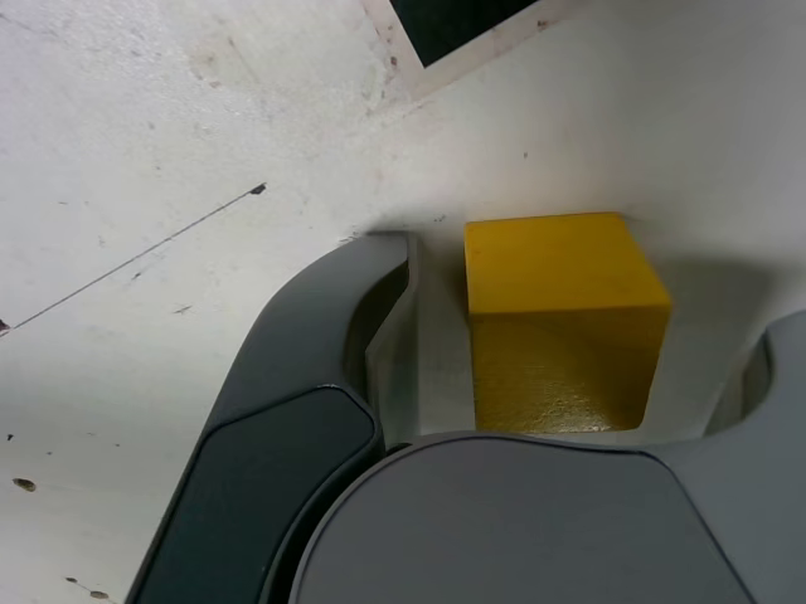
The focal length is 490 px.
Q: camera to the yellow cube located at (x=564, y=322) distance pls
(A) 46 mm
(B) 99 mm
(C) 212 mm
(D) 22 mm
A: B
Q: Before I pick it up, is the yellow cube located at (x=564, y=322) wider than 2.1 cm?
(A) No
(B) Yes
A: B
